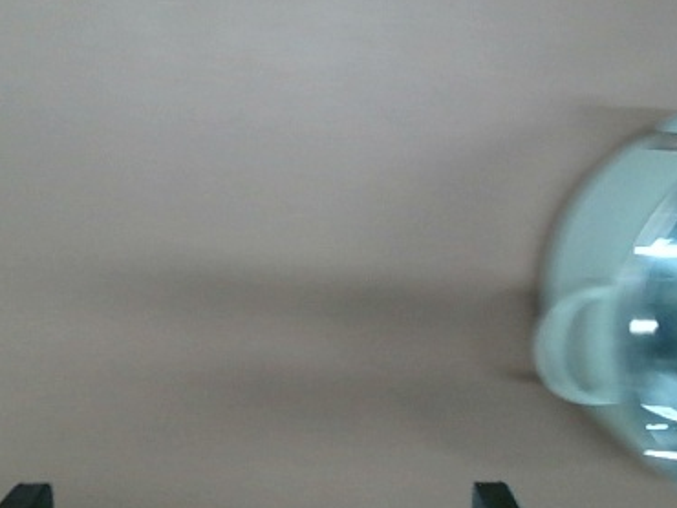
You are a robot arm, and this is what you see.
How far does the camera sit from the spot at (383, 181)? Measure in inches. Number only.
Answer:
20.3
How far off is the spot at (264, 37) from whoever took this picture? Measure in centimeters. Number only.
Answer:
49.6
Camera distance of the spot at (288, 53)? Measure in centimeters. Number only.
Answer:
49.9
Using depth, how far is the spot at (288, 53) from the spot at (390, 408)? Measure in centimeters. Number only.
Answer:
27.4
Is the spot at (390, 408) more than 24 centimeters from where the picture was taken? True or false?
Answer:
true
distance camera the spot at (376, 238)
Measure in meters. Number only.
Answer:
0.523
